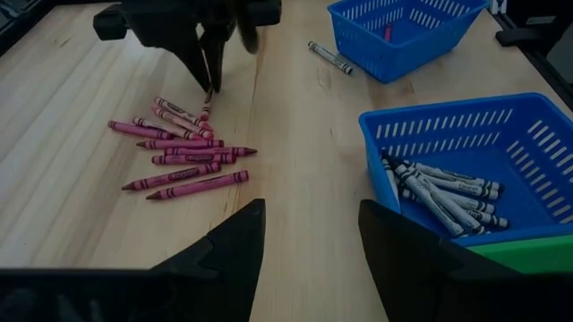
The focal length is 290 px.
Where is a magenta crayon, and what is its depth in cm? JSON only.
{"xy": [239, 177], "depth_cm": 26.3}
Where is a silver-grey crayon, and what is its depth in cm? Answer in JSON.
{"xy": [317, 48], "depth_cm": 37.9}
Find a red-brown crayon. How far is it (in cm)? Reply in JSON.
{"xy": [124, 128], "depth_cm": 30.9}
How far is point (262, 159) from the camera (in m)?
0.28
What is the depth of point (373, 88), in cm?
33.2
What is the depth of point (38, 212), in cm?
25.7
